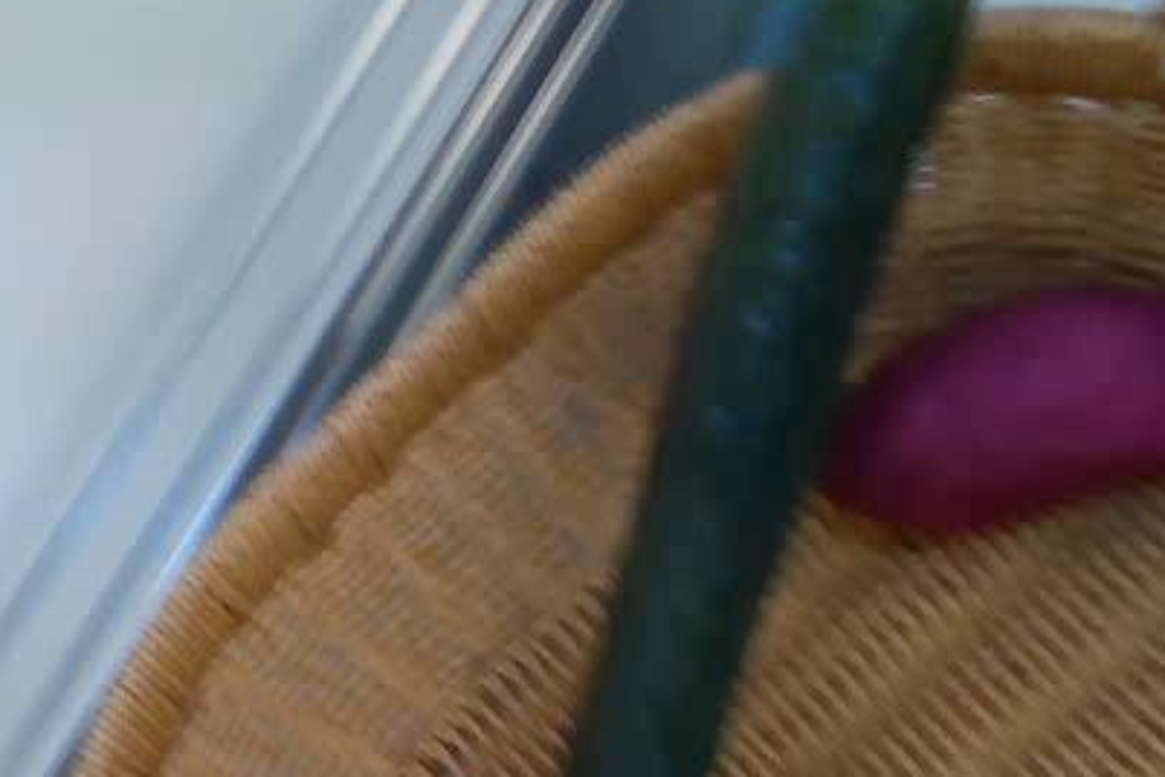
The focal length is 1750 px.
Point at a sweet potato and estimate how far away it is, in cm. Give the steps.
Position in the image: (1082, 407)
Opposite edges: (1038, 293), (1099, 495)
Apparent size = √((1099 − 1038)² + (495 − 293)²) = 211 px
Real size ≈ 4.9 cm
Distance from the camera = focal length × real size ÷ apparent size = 1750 × 4.9 ÷ 211 = 40.6 cm
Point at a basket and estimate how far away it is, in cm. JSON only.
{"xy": [186, 714], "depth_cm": 43.3}
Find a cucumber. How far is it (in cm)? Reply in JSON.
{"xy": [734, 453], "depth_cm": 38.5}
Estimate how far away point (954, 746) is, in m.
0.42
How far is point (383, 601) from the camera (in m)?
0.45
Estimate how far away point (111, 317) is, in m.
0.58
